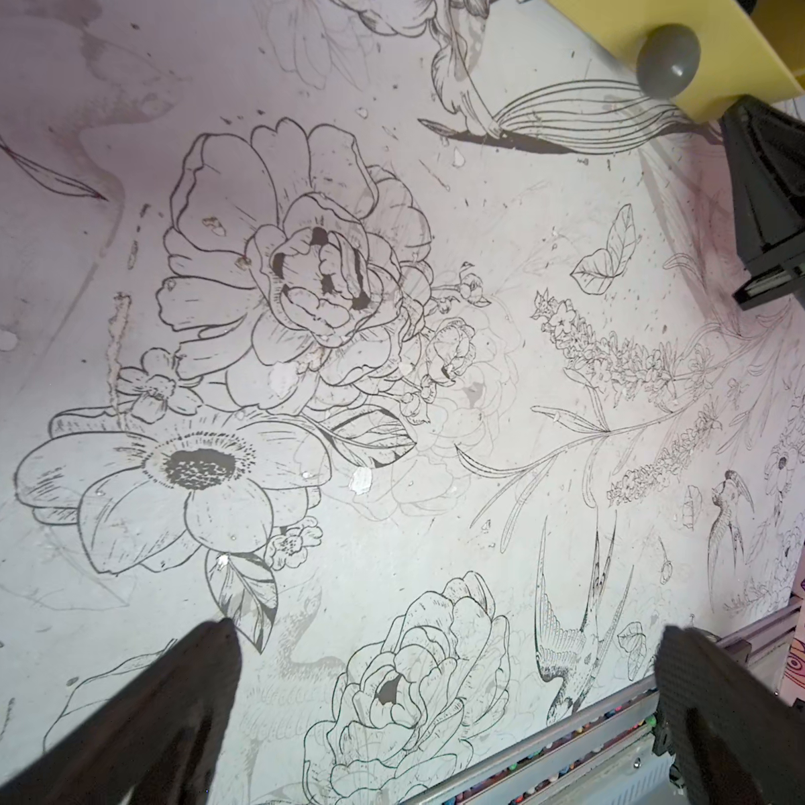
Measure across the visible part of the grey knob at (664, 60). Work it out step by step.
Actual size ≈ 2.9 cm
Endpoints: (639, 55), (698, 67)
Size in pixels = √((698 - 639)² + (67 - 55)²) = 60 px
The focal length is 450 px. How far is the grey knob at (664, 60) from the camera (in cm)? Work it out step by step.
Depth = focal length × actual size / size in pixels = 450 × 2.9 / 60 = 21.8 cm
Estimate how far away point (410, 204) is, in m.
0.20
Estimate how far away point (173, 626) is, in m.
0.17
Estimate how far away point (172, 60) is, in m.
0.14
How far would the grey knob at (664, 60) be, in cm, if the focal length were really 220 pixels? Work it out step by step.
Depth = focal length × actual size / size in pixels = 220 × 2.9 / 60 = 10.6 cm
